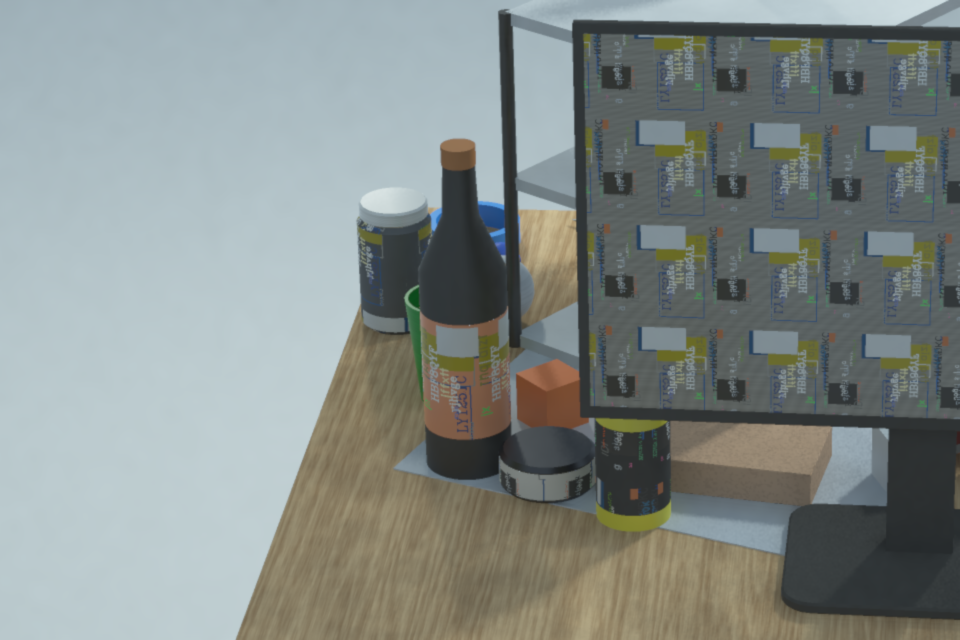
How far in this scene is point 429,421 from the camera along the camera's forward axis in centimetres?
291.6

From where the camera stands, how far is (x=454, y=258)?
2838 millimetres

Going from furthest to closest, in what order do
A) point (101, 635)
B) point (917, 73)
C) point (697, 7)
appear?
1. point (101, 635)
2. point (697, 7)
3. point (917, 73)

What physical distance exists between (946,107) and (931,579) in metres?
0.402

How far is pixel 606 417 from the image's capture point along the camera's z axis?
2.735m

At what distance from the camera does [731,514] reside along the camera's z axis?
284.9 cm

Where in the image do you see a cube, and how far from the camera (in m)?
(549, 396), 2.971 m

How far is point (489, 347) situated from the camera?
9.418 feet

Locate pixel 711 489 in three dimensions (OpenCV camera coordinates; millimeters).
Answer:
(199, 146, 2876)

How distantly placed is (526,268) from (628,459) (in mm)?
431

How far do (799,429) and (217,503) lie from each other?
6.297 feet

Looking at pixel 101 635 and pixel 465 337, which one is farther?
pixel 101 635

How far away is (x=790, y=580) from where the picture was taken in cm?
272.6

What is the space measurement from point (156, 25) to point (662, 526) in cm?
377.9

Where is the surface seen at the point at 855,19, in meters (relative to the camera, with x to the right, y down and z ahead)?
(0.333, -0.267, 2.968)

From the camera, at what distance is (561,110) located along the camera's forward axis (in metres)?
6.000

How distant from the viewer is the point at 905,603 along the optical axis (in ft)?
8.818

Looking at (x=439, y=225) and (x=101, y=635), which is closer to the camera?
(x=439, y=225)
